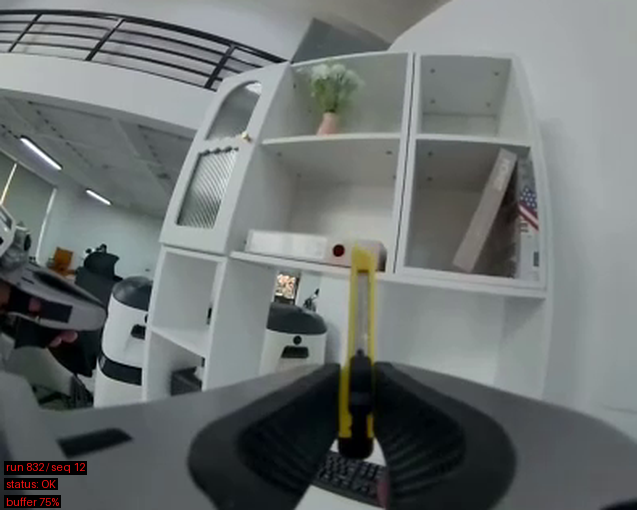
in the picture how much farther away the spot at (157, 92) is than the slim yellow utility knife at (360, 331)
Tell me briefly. Approximately 166 centimetres.
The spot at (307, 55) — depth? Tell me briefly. Estimated at 277 centimetres.
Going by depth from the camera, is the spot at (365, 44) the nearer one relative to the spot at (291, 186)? nope
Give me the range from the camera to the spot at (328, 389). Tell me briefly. 10 centimetres or so.
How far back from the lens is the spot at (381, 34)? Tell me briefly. It's 279 centimetres away.
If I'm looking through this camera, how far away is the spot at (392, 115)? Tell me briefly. 74 centimetres, roughly.
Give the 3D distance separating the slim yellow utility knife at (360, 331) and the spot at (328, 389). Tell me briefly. About 3 centimetres apart.
